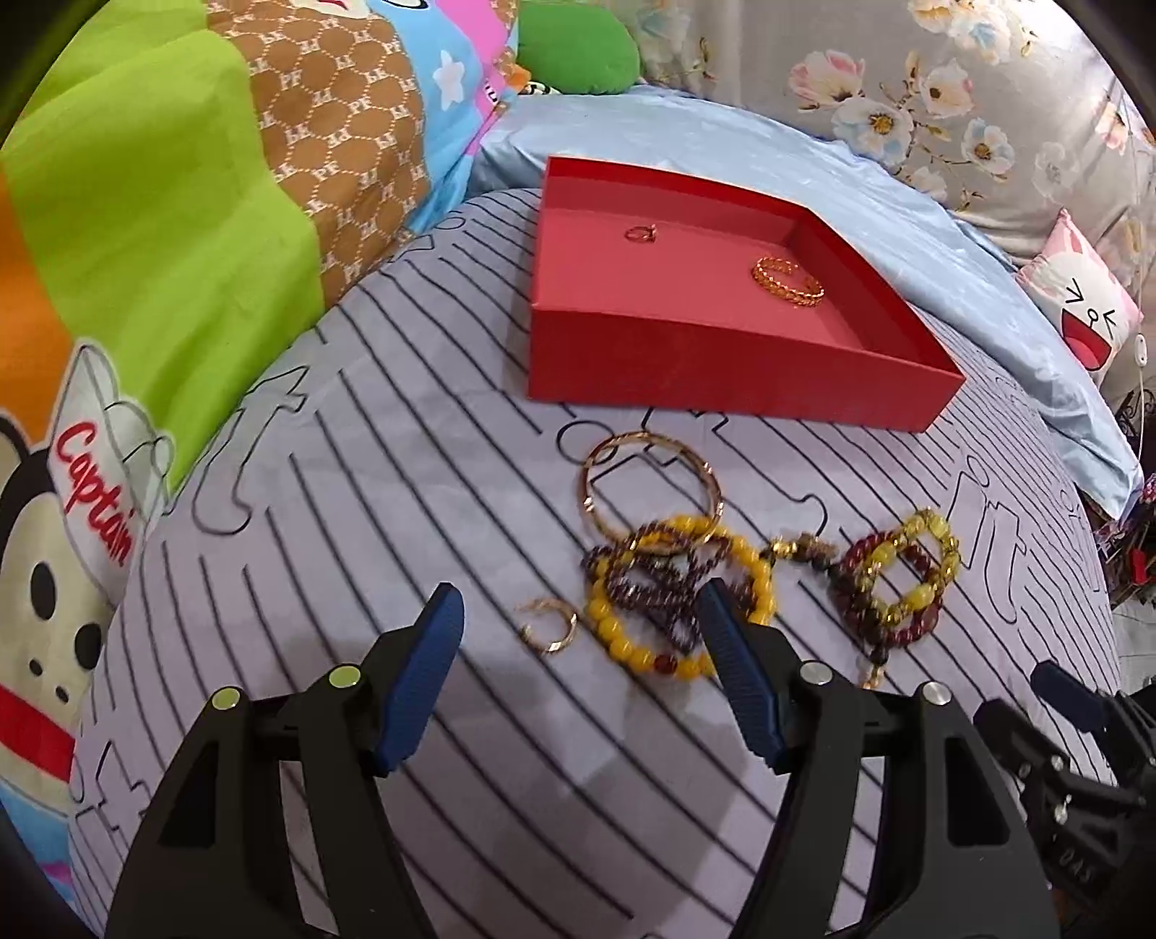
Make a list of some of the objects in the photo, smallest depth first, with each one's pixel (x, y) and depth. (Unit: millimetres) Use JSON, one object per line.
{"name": "small gold ring", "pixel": [587, 501], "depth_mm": 165}
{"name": "red box", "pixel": [645, 292], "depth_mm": 258}
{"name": "gold bangle", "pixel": [813, 292], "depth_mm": 298}
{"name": "small gold ring", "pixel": [643, 233], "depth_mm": 314}

